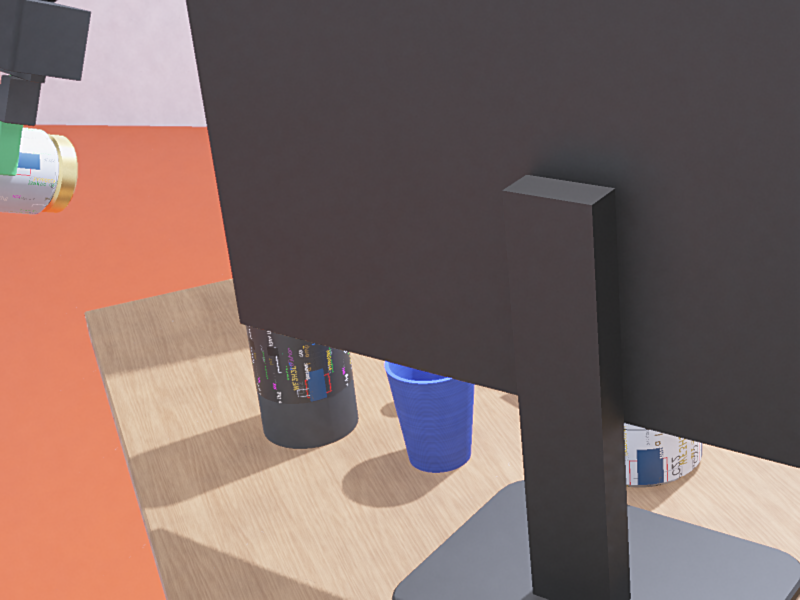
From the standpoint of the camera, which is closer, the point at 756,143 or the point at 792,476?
the point at 756,143

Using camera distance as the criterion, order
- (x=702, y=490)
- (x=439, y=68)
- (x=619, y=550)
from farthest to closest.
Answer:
(x=702, y=490), (x=619, y=550), (x=439, y=68)

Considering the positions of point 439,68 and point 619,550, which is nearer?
point 439,68

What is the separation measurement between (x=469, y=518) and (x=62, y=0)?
4131 millimetres

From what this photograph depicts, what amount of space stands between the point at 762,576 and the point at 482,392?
0.320 m

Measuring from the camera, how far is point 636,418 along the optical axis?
0.807m

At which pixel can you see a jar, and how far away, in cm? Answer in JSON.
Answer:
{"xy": [40, 175], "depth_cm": 101.2}

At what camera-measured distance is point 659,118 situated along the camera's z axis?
71.8 centimetres

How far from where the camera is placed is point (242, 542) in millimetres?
980

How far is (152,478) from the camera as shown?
106.7 centimetres

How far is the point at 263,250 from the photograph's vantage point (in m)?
0.938

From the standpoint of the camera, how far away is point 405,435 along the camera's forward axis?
103.2cm

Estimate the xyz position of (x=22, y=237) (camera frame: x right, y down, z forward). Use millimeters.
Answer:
(-1076, -178, 4031)

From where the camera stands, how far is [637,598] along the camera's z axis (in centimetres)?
86.5

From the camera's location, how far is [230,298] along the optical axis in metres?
1.345

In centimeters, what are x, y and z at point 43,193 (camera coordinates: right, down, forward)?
(-25.7, -7.7, 101.8)

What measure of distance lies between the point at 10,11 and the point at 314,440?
1.260 feet

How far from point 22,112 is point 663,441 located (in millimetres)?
495
